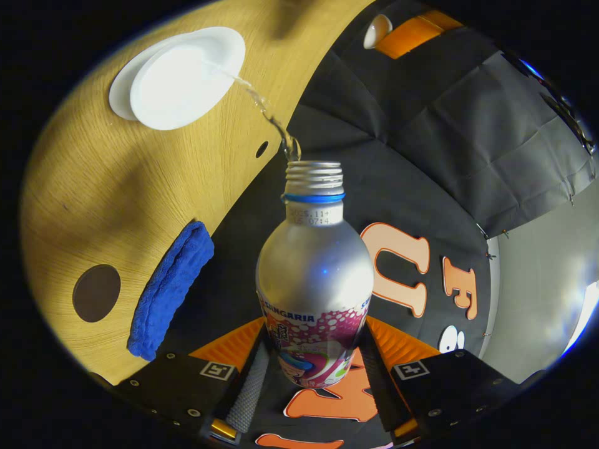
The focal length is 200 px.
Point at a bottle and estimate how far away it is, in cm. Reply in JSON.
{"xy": [314, 274], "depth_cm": 8.2}
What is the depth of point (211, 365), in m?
0.064
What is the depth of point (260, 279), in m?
0.093
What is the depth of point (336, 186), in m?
0.088
